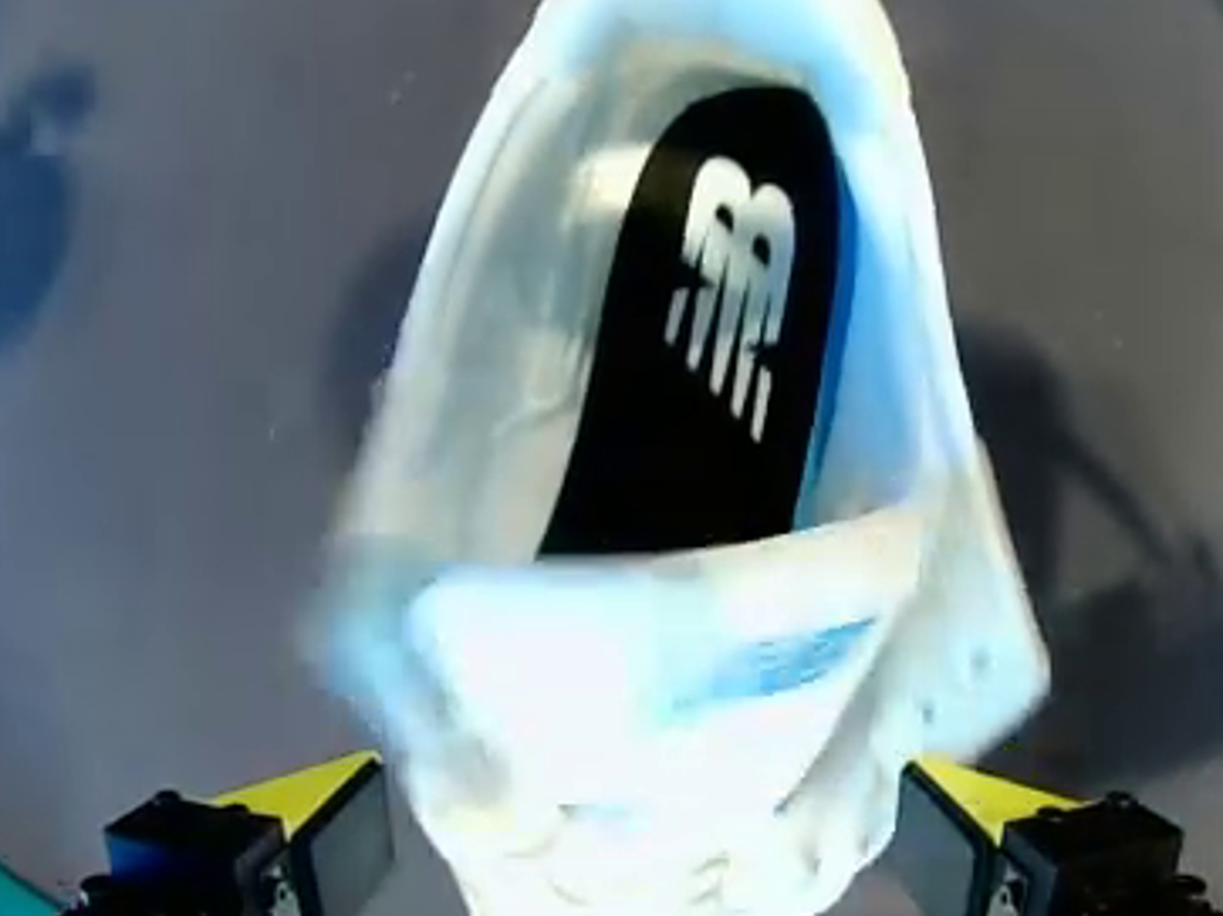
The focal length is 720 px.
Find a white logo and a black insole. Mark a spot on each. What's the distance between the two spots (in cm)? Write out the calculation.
White logo: pixel (738, 241), depth: about 14.7 cm
Black insole: pixel (714, 312), depth: about 15.2 cm
Offset in the image plane: about 1.6 cm
Depth offset = 15.2 - 14.7 = 0.5 cm
Straight-line distance = sqrt(offset in the image plane^2 + depth offset^2) = sqrt(1.6^2 + 0.5^2) = 1.7 cm
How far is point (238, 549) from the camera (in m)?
0.205
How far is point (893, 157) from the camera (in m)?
0.103
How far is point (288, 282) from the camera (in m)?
0.193
